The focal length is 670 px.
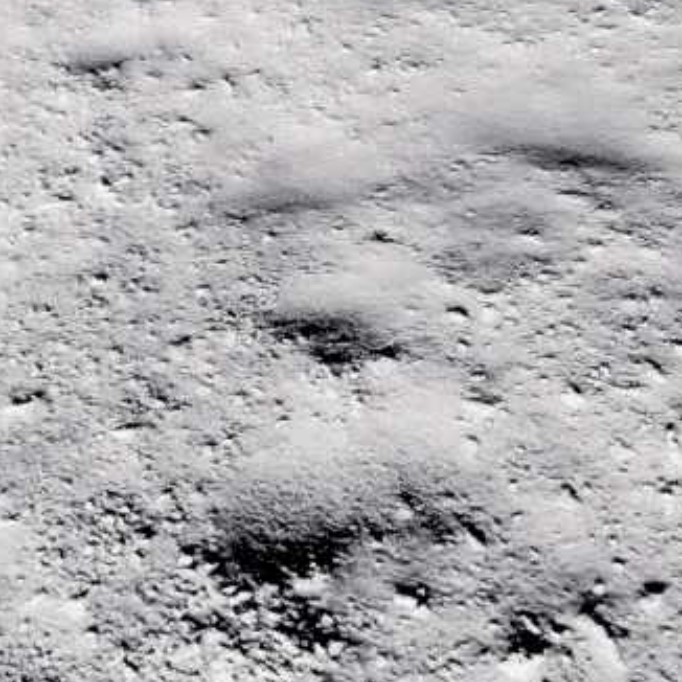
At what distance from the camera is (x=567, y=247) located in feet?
11.1

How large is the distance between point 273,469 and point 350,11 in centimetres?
410

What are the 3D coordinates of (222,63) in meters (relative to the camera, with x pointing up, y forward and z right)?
(2.10, 4.93, -0.89)

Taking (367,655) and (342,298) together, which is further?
(342,298)

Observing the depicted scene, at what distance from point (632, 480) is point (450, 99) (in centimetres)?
303

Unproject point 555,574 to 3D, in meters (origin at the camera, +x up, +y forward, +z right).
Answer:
(-0.77, 2.29, 0.71)

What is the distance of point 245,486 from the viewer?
2.64 meters

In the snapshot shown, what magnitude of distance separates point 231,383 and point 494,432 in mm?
1158

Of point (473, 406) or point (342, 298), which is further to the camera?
point (342, 298)

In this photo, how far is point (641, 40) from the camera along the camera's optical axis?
15.9 feet

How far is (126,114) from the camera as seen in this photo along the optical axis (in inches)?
183

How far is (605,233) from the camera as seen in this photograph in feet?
11.2

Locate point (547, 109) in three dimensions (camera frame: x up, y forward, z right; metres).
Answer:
(1.52, 4.34, 1.35)

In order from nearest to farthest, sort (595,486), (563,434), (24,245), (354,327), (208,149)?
(595,486) → (563,434) → (354,327) → (24,245) → (208,149)

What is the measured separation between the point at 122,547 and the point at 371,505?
3.10ft

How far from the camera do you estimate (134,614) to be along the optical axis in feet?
7.73

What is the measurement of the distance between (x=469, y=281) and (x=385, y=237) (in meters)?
0.57

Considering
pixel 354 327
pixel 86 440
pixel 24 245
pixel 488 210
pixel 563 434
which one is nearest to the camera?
pixel 563 434

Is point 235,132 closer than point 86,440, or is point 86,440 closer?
point 86,440

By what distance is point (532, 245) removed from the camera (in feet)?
11.2

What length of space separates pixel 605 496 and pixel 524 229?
1.57 m

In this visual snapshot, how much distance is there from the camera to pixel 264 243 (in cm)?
369

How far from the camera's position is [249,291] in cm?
342
